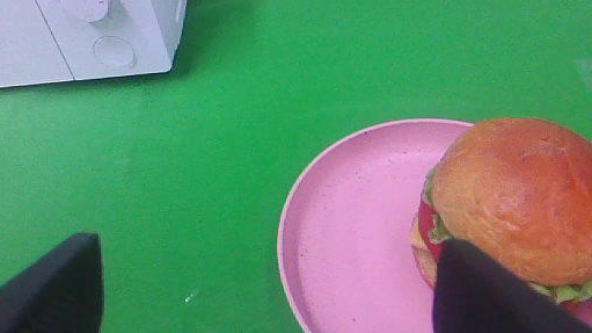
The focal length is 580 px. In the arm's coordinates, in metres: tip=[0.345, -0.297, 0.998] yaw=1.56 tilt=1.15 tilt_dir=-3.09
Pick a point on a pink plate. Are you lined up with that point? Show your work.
Pink plate: pixel (346, 253)
Spot straight below the gripper: below the picture
Offset right in the picture ~ 0.027 m
Offset up in the picture ~ 0.157 m
Picture right, in the arm's axes = (cos(yaw), sin(yaw)) = (cos(1.56), sin(1.56)) = (0.011, 1.000)
Picture up, in the arm's axes = (-sin(yaw), cos(yaw)) = (-1.000, 0.011)
Move = offset right * picture right + offset up * picture up = 0.027 * (0.011, 1.000) + 0.157 * (-1.000, 0.011) = (-0.157, 0.029) m
New position = tip + move = (0.345, -0.297) + (-0.157, 0.029) = (0.188, -0.268) m
Distance to move = sqrt((-0.157)**2 + 0.029**2) = 0.160 m
Lined up (within 0.02 m)? 0.160 >= 0.02, so no
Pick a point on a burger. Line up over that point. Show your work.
Burger: pixel (532, 200)
Spot straight below the gripper: below the picture
Offset right in the picture ~ 0.118 m
Offset up in the picture ~ 0.117 m
Picture right, in the arm's axes = (cos(yaw), sin(yaw)) = (cos(1.56), sin(1.56)) = (0.011, 1.000)
Picture up, in the arm's axes = (-sin(yaw), cos(yaw)) = (-1.000, 0.011)
Move = offset right * picture right + offset up * picture up = 0.118 * (0.011, 1.000) + 0.117 * (-1.000, 0.011) = (-0.116, 0.119) m
New position = tip + move = (0.345, -0.297) + (-0.116, 0.119) = (0.229, -0.178) m
Distance to move = sqrt((-0.116)**2 + 0.119**2) = 0.166 m
Already lined up (within 0.02 m)? 0.166 >= 0.02, so no
